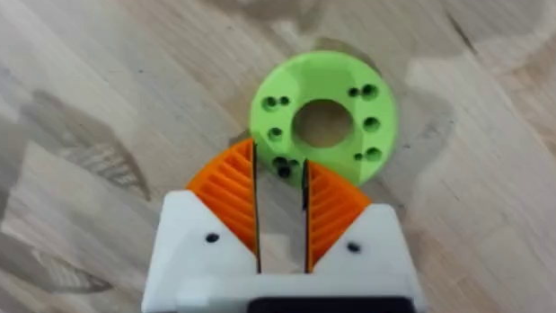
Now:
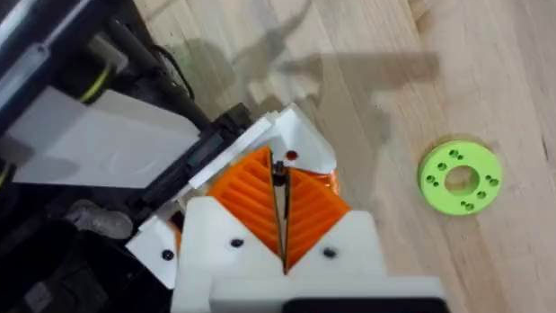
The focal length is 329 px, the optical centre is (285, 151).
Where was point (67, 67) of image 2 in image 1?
moved
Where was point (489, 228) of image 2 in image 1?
[423, 206]
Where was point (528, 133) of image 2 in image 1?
[420, 17]
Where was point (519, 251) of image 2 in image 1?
[489, 225]
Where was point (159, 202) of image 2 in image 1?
out of view
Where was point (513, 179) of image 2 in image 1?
[428, 111]
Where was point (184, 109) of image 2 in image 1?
out of view
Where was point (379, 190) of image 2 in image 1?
hidden
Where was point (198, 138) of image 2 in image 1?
out of view
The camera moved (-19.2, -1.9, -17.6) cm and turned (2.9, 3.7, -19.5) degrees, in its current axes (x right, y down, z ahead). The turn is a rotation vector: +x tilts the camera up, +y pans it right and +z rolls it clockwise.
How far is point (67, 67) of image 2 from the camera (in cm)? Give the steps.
Same point in image 1: it moved, so can't triangulate
Depth by eye ~ 10.8 cm
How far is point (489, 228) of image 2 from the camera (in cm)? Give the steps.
Same point in image 1: (423, 206)
Lens distortion: small
Corrected for the turn = (423, 206) rotated by (-2.9, -3.7, 19.5) degrees = (372, 261)
Disparity in x = 372 - 489 = -117 px
Pixels from centre = 372 - 285 = 87 px
Depth = (focal length * move right - pixels from centre * move ahead) / disparity = (329 * (-19.2) - 87 * (-17.6)) / (-117) = (-6316.8 - (-1531.2)) / (-117) = -4785.6 / (-117) = 40.9 cm
